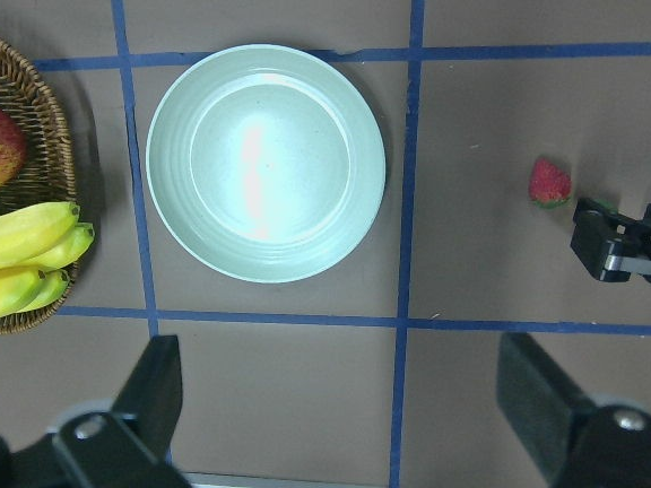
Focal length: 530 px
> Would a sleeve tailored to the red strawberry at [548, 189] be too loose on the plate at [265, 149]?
No.
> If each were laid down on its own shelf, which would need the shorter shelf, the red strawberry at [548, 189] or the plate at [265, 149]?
The red strawberry.
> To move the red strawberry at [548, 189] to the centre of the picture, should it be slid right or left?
Left.
